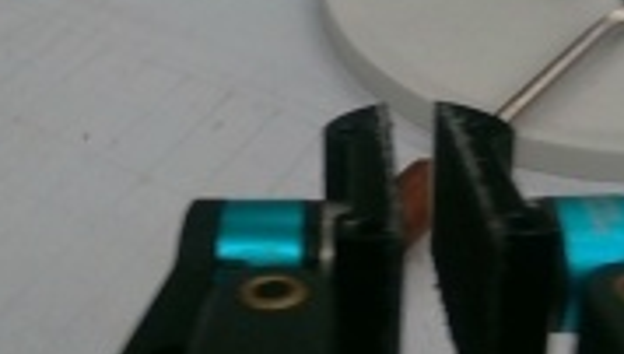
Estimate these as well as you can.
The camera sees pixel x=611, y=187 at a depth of 234 mm.
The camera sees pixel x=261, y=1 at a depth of 312 mm.
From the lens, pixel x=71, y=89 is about 276 mm away.
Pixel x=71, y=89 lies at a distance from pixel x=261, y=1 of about 85 mm.
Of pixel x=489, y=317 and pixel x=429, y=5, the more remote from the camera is pixel x=429, y=5.
